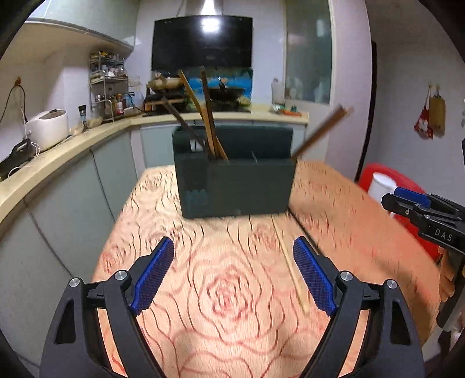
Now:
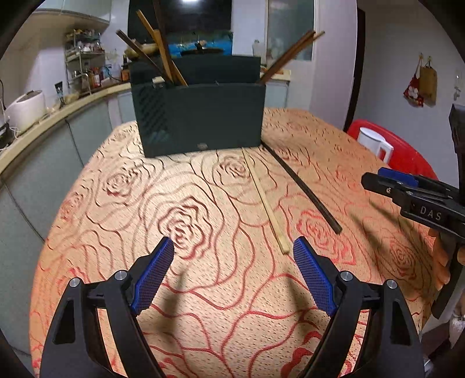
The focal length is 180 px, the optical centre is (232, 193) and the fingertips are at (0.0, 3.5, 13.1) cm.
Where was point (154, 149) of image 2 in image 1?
[194, 213]
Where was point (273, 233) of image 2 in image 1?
[298, 299]
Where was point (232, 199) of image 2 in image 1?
[267, 269]
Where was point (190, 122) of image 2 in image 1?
[228, 194]
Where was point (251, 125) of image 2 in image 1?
[280, 196]
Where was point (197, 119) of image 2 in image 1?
[235, 191]
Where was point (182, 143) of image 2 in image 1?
[219, 209]
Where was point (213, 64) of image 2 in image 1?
[249, 137]
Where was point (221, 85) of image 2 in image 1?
[259, 164]
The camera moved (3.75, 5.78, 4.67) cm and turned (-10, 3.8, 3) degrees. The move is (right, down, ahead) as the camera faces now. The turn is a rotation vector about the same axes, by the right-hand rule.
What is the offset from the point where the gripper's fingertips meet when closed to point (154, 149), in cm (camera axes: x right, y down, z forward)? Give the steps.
In image 1: (194, 213)
Lens distortion: too large to triangulate
Depth ≈ 27.5 cm
Right of the camera ≈ -13.0 cm
Down from the camera ≈ -7.2 cm
Offset = (right, down, depth) − fingertips = (-13.0, -7.2, 27.5) − (0.0, 3.5, 13.1) = (-13.0, -10.7, 14.4) cm
Would the fingertips close on that exact spot? no
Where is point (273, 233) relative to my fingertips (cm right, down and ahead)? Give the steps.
In image 1: (298, 299)
Lens distortion: too large to triangulate
Depth ≈ 17.0 cm
Right of the camera ≈ 4.1 cm
Down from the camera ≈ 3.9 cm
Offset = (right, down, depth) − fingertips = (4.1, 3.9, 17.0) − (0.0, 3.5, 13.1) = (4.1, 0.4, 3.9) cm
Would the fingertips close on that exact spot? no
